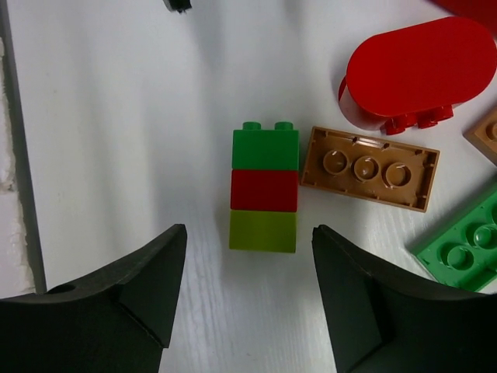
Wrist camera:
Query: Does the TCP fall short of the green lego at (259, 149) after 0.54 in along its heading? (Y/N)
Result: Y
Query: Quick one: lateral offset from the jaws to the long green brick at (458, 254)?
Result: 10 cm to the right
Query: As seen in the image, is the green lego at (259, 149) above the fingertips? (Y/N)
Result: Y
